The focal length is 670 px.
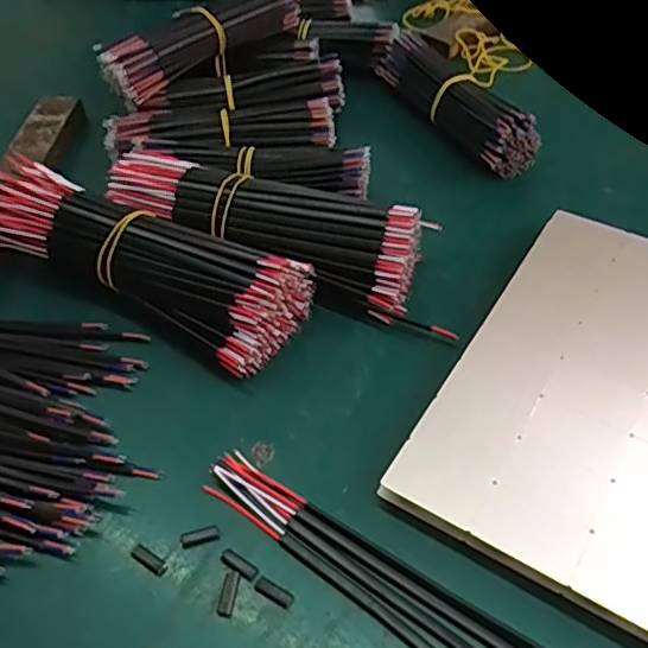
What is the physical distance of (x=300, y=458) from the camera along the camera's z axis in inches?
11.93

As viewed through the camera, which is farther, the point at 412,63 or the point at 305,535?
the point at 412,63

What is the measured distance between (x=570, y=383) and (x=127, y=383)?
0.687 ft

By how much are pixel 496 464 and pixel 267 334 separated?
4.80 inches

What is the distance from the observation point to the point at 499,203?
0.414 metres

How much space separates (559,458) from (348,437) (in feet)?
0.301

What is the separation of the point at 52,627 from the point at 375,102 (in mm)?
383

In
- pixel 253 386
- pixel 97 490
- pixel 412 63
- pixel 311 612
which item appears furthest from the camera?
pixel 412 63

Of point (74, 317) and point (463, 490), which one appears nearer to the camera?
point (463, 490)

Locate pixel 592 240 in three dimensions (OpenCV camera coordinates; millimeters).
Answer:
(145, -45, 363)

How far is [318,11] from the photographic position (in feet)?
1.708

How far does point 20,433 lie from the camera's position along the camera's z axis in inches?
12.09

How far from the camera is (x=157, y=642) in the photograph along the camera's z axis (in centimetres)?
25.3

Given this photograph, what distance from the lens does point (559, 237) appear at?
0.367 m

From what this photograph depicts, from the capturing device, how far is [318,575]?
0.266m

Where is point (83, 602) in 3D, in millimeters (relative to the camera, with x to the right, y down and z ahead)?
(-95, 110, 265)

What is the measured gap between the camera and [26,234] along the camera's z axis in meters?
0.359

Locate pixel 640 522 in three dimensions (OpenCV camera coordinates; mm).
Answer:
(122, 77, 260)

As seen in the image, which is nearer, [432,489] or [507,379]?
[432,489]

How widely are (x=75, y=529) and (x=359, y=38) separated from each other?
393mm

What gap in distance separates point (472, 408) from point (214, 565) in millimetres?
128

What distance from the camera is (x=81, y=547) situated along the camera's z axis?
27.8cm

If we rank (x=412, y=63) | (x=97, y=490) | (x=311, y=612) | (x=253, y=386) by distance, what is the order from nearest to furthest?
(x=311, y=612), (x=97, y=490), (x=253, y=386), (x=412, y=63)
